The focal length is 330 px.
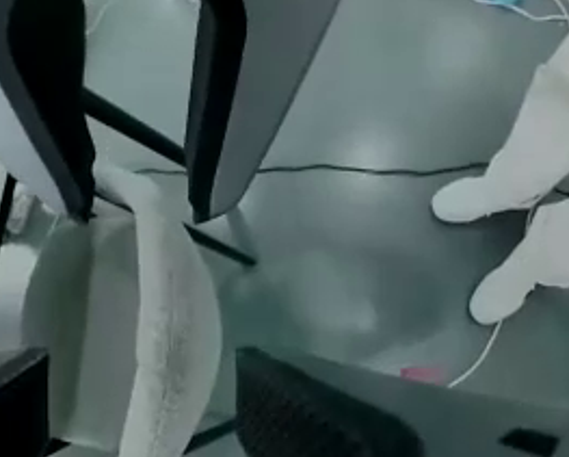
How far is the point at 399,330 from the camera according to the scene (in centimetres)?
88.2

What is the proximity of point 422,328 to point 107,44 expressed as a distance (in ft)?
6.465

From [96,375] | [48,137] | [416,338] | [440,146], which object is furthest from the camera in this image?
[440,146]

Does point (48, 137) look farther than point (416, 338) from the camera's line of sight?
No

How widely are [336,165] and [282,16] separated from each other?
969mm

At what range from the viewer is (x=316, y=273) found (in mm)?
947

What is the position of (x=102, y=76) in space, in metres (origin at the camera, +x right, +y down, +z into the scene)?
(-0.922, -0.827, 1.439)

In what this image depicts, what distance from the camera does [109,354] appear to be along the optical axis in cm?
51.1

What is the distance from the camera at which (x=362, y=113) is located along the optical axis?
105.2 centimetres

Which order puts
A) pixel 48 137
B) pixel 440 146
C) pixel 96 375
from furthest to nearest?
pixel 440 146 → pixel 96 375 → pixel 48 137

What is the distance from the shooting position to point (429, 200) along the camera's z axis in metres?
0.955

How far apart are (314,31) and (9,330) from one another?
1.558m

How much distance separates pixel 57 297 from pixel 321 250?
692 millimetres

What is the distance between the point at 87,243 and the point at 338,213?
26.81 inches

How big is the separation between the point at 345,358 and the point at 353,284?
0.190 metres

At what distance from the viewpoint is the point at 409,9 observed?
1.130 meters

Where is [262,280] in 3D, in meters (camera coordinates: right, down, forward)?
(-0.058, 0.149, 0.962)

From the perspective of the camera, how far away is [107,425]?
470mm

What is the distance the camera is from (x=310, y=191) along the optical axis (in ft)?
3.324

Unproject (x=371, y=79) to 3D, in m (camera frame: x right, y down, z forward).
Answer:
(0.310, -0.479, 1.080)

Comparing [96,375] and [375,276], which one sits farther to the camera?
[375,276]

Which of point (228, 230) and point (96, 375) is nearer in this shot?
point (96, 375)

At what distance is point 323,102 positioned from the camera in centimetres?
108.5
